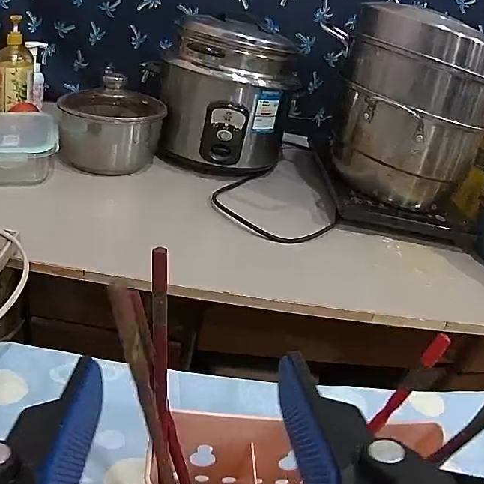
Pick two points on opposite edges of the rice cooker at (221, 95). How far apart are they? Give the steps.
Actual span ≈ 22.3 cm
Endpoints: (163, 86), (289, 107)
Span in the image = sqrt((289 - 163)^2 + (107 - 86)^2) = 128 px
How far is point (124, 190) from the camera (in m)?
0.72
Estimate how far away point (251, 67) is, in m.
0.71
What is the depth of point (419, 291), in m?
0.59
